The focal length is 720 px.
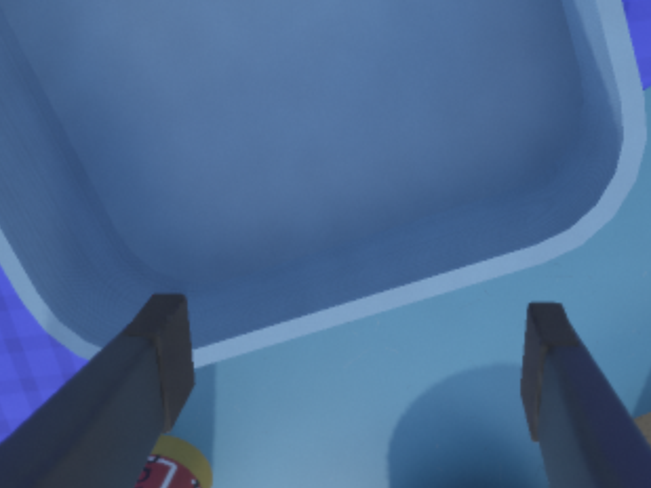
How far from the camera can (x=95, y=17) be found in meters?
0.289

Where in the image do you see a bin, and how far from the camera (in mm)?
(230, 11), 281 mm

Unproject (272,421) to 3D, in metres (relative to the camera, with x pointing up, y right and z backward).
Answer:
(-0.085, -0.024, -0.349)

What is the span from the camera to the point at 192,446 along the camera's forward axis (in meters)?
0.359

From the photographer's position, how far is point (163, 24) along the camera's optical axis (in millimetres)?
286

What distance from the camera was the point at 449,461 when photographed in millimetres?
344

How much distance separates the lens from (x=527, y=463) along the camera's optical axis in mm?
338

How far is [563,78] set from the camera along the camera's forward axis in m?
0.270

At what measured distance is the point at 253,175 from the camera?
0.303 m

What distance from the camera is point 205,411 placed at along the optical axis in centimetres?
35.2
